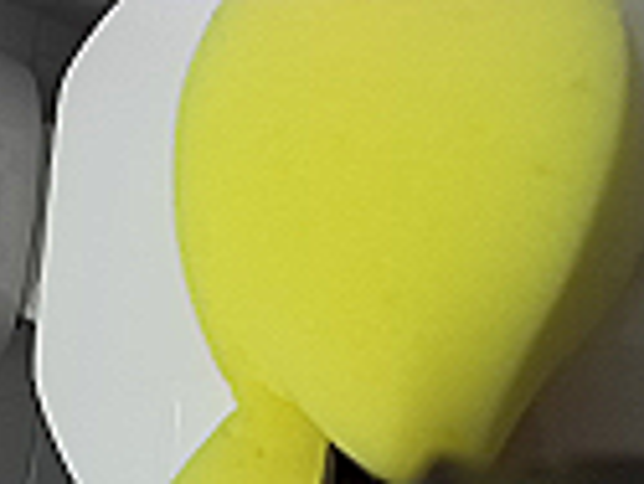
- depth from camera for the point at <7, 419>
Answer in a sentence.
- As far as I can tell, the point at <7, 419> is 63.3 cm from the camera.
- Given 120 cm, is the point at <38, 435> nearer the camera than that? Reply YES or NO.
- YES.
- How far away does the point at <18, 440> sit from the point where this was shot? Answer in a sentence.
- In this image, the depth of the point at <18, 440> is roughly 65.1 cm.
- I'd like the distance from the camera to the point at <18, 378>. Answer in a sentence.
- The distance from the camera to the point at <18, 378> is 62.9 cm.
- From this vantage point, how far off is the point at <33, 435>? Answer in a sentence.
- The scene depth at the point at <33, 435> is 66.8 cm.
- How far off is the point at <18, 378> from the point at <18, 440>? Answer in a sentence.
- In the real scene, the point at <18, 440> and the point at <18, 378> are separated by 10.5 cm, point to point.
